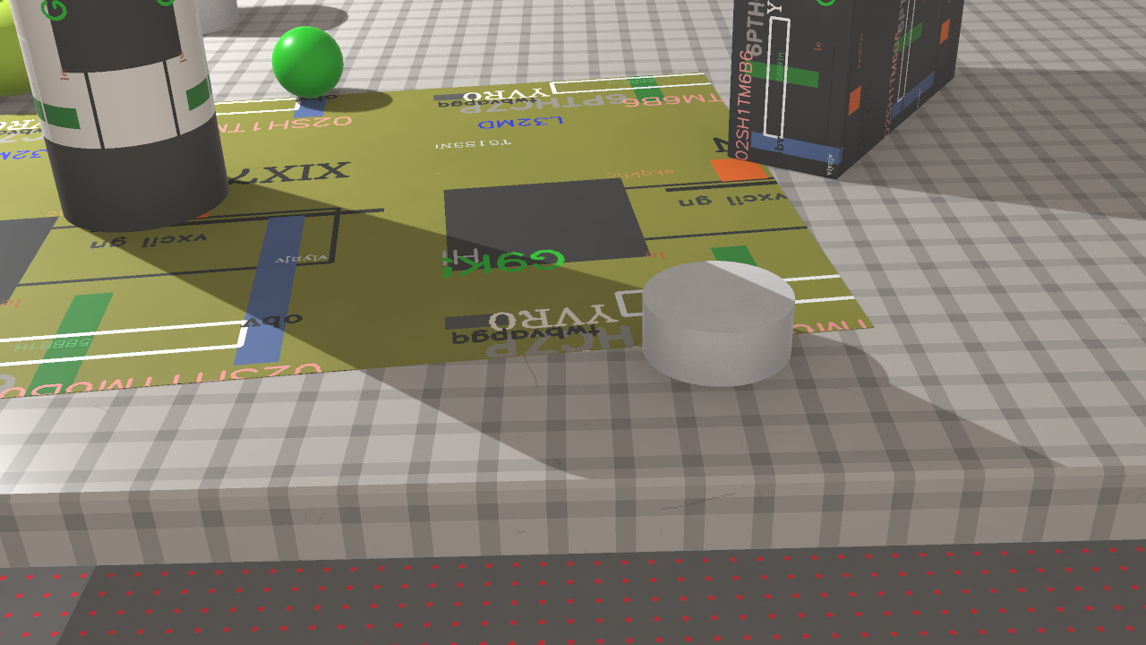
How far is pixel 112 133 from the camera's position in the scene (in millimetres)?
522

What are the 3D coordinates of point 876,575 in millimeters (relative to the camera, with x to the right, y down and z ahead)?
(402, 336, 1616)

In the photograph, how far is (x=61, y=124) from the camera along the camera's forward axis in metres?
0.524

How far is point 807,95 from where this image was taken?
22.29 inches

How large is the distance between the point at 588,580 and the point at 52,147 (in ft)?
3.905

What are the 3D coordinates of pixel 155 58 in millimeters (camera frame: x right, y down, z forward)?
(-177, -112, 517)

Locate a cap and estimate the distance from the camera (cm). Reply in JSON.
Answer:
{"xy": [717, 322], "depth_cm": 41.7}

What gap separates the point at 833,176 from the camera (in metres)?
0.576

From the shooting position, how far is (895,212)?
544 millimetres

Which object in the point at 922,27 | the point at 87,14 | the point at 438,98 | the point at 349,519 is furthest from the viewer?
the point at 438,98

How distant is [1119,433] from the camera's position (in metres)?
0.393

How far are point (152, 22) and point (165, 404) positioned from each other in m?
0.181

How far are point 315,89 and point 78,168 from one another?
17.8 centimetres

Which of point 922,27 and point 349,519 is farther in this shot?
point 922,27

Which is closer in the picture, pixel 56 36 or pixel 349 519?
pixel 349 519

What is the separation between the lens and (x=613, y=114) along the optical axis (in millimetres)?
663

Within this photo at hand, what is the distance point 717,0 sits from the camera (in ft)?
2.821

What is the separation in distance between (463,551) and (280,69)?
14.94 inches
